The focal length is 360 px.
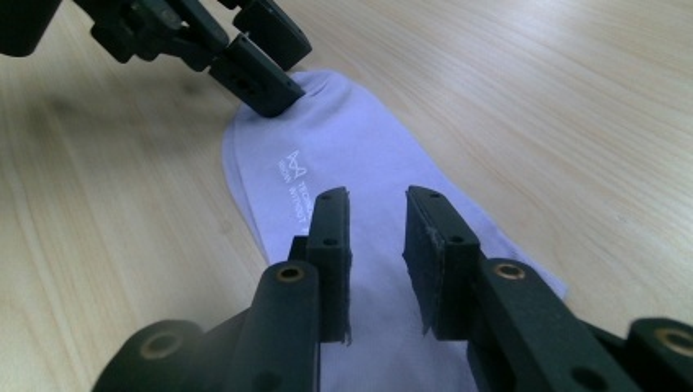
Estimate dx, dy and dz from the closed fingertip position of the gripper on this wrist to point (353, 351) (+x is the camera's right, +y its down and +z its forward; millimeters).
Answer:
(-6, 45, 4)

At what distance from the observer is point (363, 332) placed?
0.392ft

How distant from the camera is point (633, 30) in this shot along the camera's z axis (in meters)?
0.229

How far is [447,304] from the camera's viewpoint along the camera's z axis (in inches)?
3.02

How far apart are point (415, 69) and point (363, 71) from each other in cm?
3.1

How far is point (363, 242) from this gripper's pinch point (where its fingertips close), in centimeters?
2.1

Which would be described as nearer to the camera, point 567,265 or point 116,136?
point 567,265

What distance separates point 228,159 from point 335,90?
0.223ft

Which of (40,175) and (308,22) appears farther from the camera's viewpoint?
(308,22)

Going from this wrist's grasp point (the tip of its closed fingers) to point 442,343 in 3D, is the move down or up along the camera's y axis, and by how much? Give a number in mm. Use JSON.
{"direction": "down", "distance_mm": 40}

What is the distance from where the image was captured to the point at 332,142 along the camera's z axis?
170mm

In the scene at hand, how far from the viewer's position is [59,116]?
0.629ft

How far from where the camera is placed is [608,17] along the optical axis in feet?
0.785

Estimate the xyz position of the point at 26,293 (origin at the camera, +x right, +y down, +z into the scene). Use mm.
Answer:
(-119, 36, 132)

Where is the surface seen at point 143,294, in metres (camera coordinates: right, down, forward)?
(-0.075, 0.037, 0.130)

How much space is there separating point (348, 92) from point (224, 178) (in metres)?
0.081

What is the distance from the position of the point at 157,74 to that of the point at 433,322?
215mm

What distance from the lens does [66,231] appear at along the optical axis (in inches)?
5.82

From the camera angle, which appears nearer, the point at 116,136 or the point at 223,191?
the point at 223,191

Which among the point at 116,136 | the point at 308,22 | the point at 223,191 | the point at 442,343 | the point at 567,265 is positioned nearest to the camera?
the point at 442,343

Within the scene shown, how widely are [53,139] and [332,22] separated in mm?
181

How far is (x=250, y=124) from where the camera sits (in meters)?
0.180

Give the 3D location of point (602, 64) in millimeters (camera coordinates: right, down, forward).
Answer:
(151, -77, 208)

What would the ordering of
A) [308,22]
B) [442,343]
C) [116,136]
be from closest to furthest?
[442,343] → [116,136] → [308,22]

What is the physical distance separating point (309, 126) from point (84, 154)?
0.112m

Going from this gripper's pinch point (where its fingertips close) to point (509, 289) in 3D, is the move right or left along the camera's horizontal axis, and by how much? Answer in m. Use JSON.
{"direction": "right", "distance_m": 0.020}

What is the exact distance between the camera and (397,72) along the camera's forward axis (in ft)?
0.686
